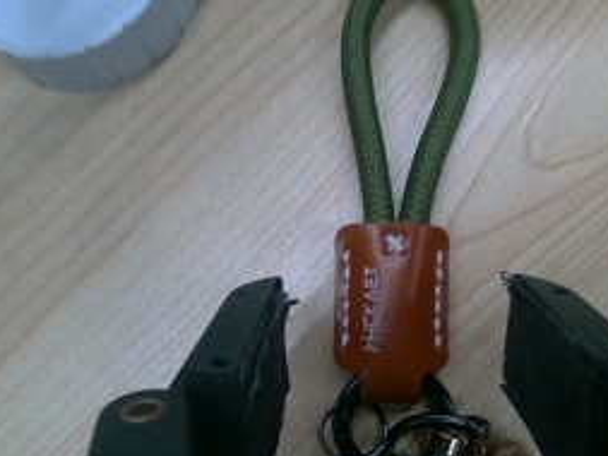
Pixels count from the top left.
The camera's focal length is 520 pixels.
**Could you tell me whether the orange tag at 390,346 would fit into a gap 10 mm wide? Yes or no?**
No.

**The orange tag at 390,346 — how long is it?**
It measures roughly 3.9 cm.

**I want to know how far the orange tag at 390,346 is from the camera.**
Maybe 11.4 cm.

